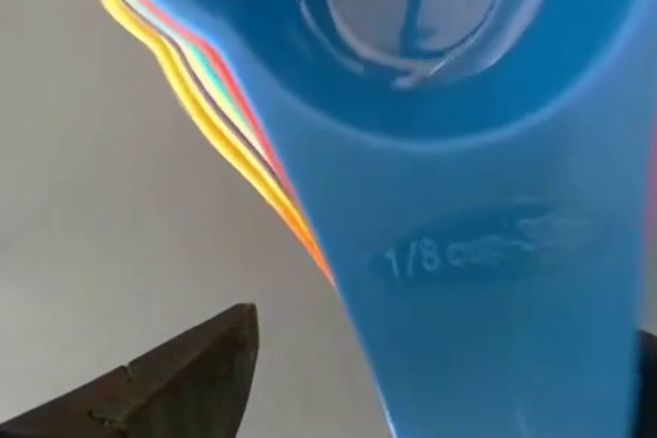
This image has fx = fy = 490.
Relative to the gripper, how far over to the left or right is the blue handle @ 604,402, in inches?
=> Should be 1.2 inches right.
